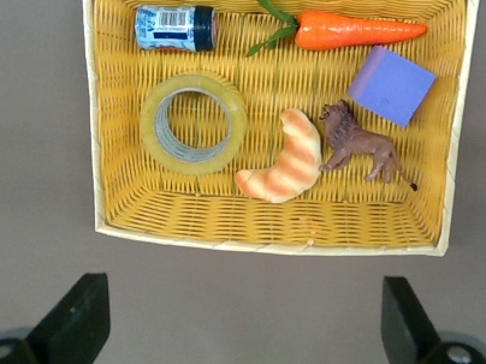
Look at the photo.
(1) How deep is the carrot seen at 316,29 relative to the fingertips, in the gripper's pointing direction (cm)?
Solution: Approx. 33.2 cm.
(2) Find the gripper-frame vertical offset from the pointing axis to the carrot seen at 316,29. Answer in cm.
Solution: 11.4 cm up.
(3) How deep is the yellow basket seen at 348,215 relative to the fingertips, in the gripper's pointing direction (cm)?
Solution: Approx. 36.3 cm.
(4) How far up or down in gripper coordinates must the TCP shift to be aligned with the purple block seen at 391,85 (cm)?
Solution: 5.7 cm up.
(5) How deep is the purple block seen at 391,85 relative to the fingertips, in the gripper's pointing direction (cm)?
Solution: Approx. 30.8 cm.
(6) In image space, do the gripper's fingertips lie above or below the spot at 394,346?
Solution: Above.
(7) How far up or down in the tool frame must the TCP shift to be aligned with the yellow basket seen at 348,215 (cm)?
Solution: 9.5 cm down.
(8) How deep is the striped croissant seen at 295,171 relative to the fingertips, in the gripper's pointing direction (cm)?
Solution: Approx. 34.3 cm.
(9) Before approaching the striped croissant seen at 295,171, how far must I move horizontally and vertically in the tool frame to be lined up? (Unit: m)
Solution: 0.030 m to the right / 0.038 m down.
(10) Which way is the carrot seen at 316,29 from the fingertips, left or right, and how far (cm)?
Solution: 5.1 cm to the right.
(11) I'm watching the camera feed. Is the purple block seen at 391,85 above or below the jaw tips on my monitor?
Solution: Above.
